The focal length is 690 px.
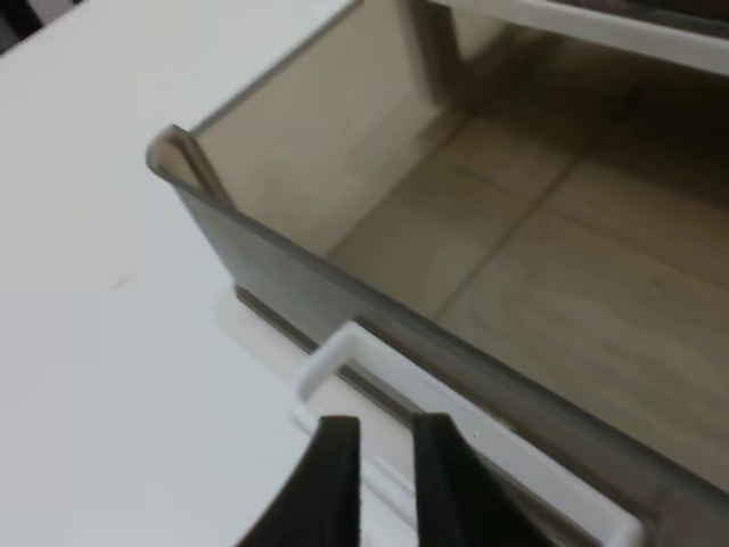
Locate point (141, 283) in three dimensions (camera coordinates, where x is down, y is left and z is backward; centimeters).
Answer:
(0.4, 11.5, -35.6)

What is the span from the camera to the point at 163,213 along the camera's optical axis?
38.7 cm

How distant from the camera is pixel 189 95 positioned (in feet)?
1.510

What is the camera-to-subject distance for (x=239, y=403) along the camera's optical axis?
0.966ft

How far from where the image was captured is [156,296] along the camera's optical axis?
0.346 meters

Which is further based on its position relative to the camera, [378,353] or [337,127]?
[337,127]

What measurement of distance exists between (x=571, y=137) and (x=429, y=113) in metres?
0.074

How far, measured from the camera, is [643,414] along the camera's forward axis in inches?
9.82

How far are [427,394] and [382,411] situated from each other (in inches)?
2.57

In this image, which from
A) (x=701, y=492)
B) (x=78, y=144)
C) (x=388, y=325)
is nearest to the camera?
(x=701, y=492)

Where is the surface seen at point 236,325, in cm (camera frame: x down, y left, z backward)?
(2.3, 6.1, -32.2)

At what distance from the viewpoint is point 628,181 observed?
0.325 metres

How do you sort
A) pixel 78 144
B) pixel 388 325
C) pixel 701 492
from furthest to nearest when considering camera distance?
1. pixel 78 144
2. pixel 388 325
3. pixel 701 492

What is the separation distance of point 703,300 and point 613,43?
106 mm

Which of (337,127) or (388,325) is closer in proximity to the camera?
(388,325)

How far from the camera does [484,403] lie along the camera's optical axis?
19.8 centimetres

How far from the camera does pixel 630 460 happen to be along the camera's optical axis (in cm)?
15.3

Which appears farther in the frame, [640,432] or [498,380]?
[640,432]

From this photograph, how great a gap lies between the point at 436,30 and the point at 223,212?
0.165 metres

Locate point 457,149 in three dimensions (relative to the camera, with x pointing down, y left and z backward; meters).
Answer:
(-0.066, -0.048, -0.367)

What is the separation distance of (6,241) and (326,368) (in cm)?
27.0

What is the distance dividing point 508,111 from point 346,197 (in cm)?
10.2

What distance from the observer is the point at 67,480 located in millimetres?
291
